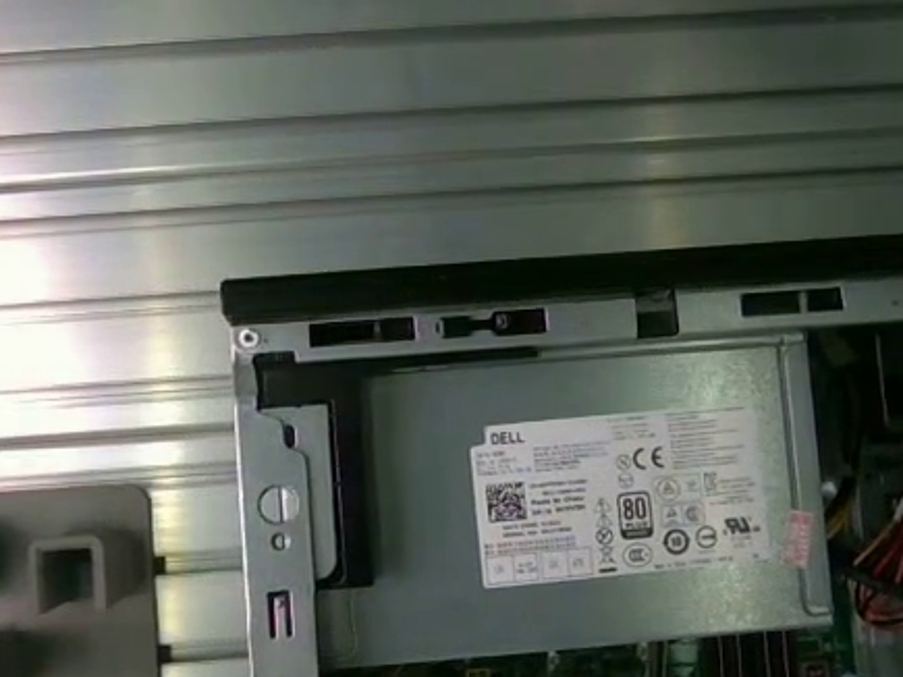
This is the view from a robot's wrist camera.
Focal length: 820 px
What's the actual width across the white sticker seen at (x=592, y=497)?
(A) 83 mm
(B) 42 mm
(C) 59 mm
(B) 42 mm
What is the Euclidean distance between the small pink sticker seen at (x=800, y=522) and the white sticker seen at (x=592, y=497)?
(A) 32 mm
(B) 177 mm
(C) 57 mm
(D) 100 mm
(C) 57 mm
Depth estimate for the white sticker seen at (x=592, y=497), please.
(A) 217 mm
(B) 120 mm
(A) 217 mm
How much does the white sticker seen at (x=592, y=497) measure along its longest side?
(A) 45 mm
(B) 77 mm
(B) 77 mm
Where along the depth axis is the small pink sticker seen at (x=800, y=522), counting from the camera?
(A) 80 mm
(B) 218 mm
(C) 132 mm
(B) 218 mm
